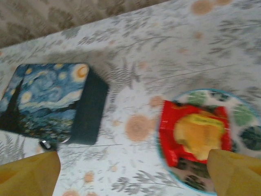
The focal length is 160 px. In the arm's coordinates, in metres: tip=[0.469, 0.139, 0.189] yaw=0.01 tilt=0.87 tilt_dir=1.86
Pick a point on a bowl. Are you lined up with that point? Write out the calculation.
Bowl: pixel (243, 116)
Going straight down, the gripper lands at: (163, 160)
Error right in the image ≈ 0.101 m
Error up in the image ≈ 0.047 m
Image right, in the arm's axes = (cos(yaw), sin(yaw)) = (cos(0.01), sin(0.01)) = (1.000, 0.010)
Image up, in the arm's axes = (-sin(yaw), cos(yaw)) = (-0.010, 1.000)
Move = error right × image right + error up × image up = 0.101 × (1.000, 0.010) + 0.047 × (-0.010, 1.000) = (0.101, 0.048) m
New position = tip + move = (0.469, 0.139) + (0.101, 0.048) = (0.570, 0.187) m
Length of the move = √(0.101² + 0.048²) = 0.112 m
Lined up (within 0.02 m)? 0.112 ≥ 0.02, so no
